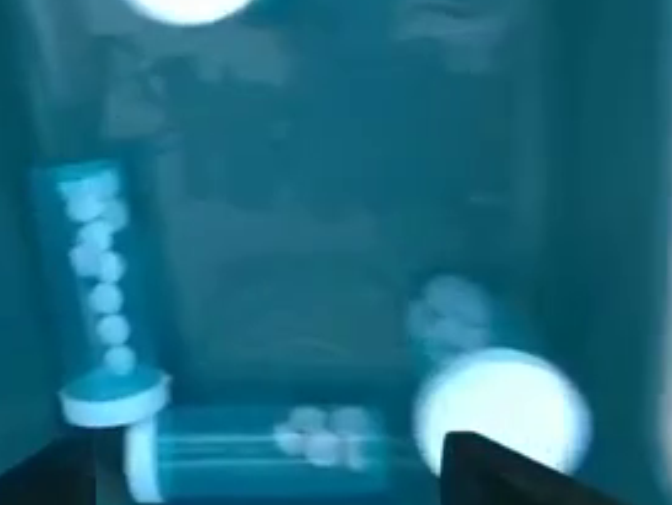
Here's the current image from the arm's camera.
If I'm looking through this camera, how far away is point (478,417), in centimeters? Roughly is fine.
The depth is 14 centimeters.
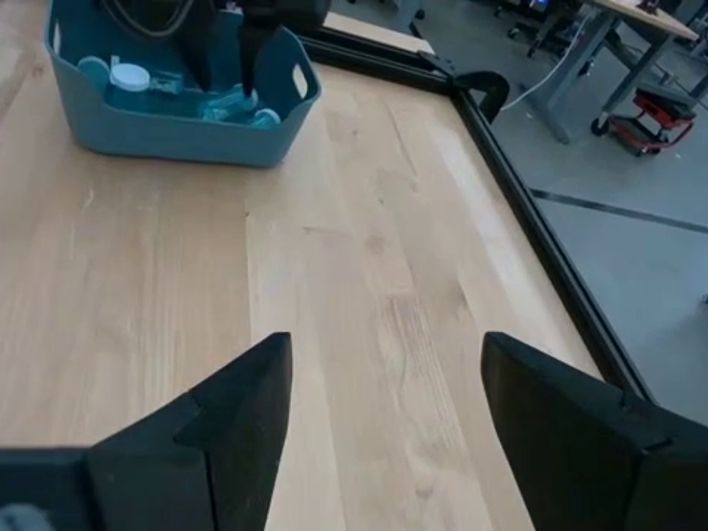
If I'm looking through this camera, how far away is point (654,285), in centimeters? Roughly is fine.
The depth is 227 centimeters.
